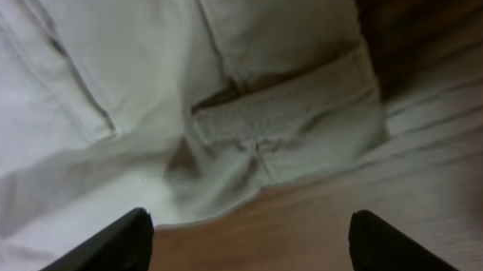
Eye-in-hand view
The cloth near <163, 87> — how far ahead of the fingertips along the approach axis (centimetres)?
2.7 centimetres more.
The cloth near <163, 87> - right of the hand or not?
nope
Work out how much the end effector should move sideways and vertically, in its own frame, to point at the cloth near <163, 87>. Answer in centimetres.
Move the gripper 3.0 centimetres to the left and 3.6 centimetres up.
